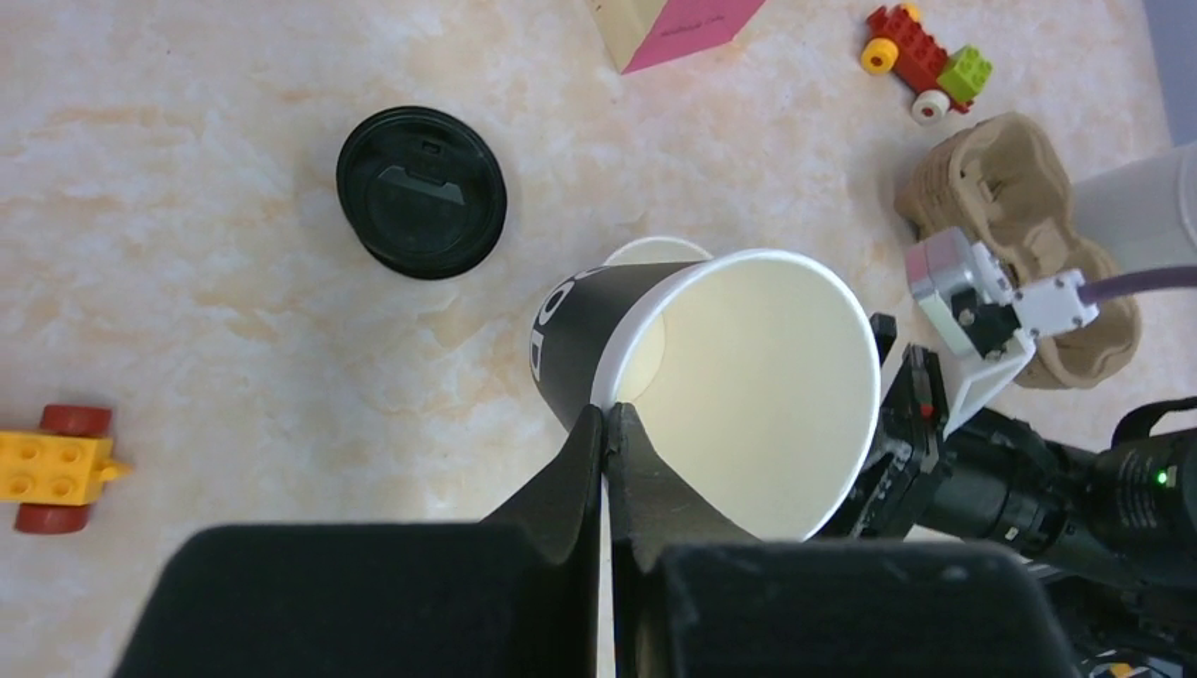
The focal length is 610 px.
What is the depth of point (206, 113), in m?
0.357
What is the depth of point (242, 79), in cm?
36.5
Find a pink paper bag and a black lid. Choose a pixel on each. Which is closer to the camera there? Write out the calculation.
Pink paper bag: pixel (654, 31), depth ≈ 40.1 cm
Black lid: pixel (421, 191), depth ≈ 35.5 cm
Compare the depths: 35.5 < 40.1
Answer: black lid
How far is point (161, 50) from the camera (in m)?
0.353
